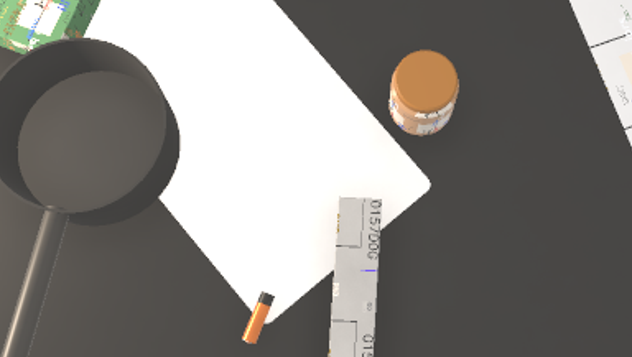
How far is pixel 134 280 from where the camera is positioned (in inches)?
42.50

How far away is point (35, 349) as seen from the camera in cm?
107.0

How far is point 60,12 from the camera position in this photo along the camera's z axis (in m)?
1.08

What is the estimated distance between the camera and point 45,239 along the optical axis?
0.99 meters

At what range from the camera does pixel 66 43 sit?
3.401 feet

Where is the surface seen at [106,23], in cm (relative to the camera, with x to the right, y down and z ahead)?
(-21.9, -16.4, 113.4)

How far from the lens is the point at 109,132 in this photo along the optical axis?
1106 mm

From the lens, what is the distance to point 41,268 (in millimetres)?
980

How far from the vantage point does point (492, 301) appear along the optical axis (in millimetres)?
1059

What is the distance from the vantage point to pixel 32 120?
1.11 m

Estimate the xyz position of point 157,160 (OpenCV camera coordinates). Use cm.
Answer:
(-14.7, -1.7, 100.9)

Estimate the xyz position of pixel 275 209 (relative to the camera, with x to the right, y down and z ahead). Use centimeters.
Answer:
(-4.0, 3.2, 108.7)
